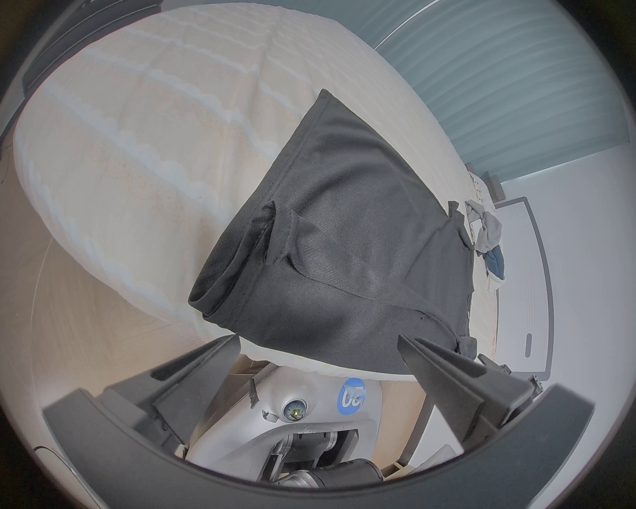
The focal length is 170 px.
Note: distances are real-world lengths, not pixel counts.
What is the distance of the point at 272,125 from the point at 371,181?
5.00 inches

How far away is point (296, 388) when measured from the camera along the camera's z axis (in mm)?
272

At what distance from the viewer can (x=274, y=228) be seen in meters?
0.112

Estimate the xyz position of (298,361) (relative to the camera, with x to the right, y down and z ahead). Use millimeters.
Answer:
(-14, 83, 121)

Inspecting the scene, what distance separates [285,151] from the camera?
0.465 ft

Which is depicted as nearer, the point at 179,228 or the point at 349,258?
the point at 179,228

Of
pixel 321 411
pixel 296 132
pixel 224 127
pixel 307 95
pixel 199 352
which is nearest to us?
pixel 199 352

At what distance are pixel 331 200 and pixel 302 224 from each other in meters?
0.046

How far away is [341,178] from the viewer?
0.167 meters

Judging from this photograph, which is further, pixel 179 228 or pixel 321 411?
pixel 321 411

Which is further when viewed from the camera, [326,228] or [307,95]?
[307,95]

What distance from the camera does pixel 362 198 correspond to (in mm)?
179

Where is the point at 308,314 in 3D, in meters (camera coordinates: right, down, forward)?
(-0.006, 0.044, 0.120)

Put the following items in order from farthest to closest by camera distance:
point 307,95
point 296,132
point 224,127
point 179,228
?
point 307,95, point 296,132, point 224,127, point 179,228

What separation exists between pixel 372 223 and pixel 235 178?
0.457ft

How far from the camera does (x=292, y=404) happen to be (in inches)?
9.88

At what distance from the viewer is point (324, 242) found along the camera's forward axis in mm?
134

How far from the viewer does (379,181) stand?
0.668ft

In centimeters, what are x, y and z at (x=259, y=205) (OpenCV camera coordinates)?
(-4.2, -3.6, 11.9)

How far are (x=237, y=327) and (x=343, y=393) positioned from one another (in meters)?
0.359

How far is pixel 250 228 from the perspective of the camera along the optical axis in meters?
0.108

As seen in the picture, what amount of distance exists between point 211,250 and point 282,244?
0.048m

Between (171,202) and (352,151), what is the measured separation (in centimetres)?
19.1
